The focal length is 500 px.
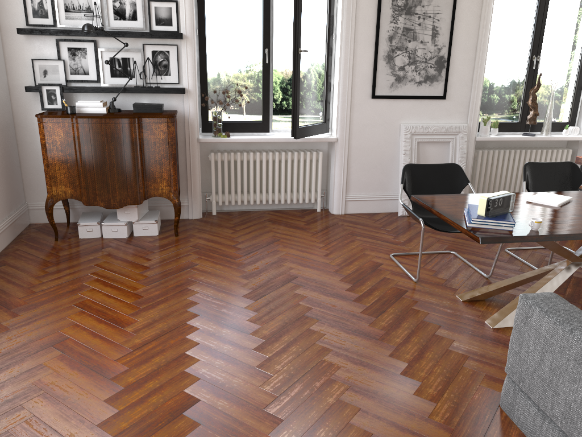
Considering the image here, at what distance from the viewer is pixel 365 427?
2.47m

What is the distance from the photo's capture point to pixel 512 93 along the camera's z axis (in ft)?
20.4

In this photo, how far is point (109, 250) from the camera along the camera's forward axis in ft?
15.5

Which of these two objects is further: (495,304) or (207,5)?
(207,5)

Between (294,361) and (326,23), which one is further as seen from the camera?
(326,23)

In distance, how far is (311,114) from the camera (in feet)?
18.2

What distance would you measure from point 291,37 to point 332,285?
5.77 metres

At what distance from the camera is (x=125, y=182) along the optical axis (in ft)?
15.7

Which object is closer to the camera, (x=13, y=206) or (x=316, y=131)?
(x=13, y=206)

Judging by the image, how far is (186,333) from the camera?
329 centimetres

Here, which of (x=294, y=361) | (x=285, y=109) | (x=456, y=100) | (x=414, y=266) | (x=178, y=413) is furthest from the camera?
(x=285, y=109)

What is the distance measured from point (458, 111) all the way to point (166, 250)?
145 inches

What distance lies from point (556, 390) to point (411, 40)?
4312 millimetres

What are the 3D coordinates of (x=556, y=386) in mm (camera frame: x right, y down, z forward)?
(1164, 685, 2208)

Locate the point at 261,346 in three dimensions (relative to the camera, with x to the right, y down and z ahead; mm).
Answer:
(-187, 733, 3153)

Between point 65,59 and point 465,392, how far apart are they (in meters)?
4.64

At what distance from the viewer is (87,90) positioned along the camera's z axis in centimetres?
496

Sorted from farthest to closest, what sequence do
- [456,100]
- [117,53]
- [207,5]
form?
[456,100], [207,5], [117,53]

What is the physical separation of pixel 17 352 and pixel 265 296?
168 centimetres

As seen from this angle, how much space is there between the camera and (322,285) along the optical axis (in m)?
4.04

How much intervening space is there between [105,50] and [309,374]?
388cm

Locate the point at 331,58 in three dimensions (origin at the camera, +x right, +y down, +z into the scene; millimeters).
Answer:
(457, -1924, 5669)

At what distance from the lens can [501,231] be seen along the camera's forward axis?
304 cm
